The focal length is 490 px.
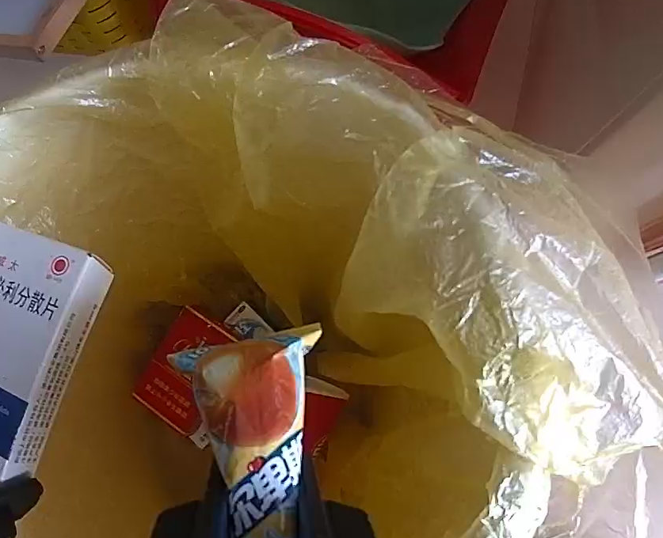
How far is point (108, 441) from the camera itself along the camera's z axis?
0.276m

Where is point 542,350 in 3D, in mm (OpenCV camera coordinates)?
(51, 18, 108)

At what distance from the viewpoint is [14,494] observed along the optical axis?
10.9cm

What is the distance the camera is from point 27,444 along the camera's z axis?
124 mm

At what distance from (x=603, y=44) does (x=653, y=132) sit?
0.073 m

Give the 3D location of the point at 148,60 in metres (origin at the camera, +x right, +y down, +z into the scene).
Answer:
(-0.049, -0.061, 0.123)

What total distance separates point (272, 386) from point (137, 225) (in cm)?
15.5

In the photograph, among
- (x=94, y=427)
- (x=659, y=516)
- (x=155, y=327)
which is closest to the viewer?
(x=659, y=516)

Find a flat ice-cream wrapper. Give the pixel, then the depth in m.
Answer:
(257, 414), 0.101 m

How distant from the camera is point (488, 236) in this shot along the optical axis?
0.108 meters

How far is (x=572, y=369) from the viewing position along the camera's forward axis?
0.109 m

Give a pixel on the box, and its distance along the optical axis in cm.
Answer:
[3,350], 12.2 cm

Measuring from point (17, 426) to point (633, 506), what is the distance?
8.34 inches

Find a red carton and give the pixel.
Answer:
[177, 382]

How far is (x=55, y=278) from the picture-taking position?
126mm

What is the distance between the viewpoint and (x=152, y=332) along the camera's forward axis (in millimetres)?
328

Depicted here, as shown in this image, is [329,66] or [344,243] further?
[344,243]

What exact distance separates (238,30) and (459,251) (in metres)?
0.082

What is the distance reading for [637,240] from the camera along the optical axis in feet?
0.398

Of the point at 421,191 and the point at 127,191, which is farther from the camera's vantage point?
the point at 127,191
